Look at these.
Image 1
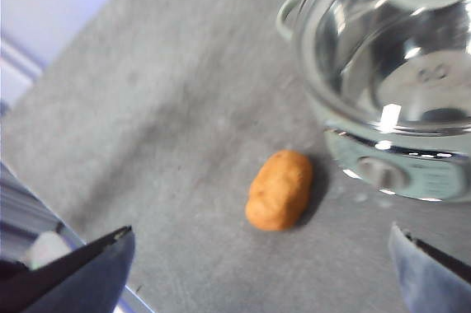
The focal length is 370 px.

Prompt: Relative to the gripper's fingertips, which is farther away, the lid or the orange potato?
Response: lid

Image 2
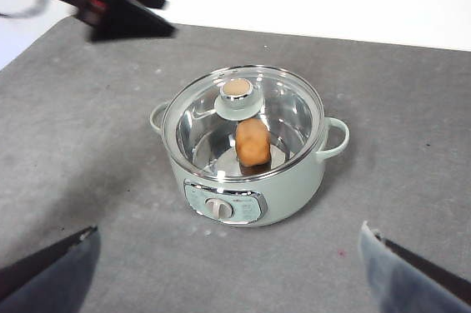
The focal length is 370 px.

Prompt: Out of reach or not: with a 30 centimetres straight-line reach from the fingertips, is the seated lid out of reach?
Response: yes

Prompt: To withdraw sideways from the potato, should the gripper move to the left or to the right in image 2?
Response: left

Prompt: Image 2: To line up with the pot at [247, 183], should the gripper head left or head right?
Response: right

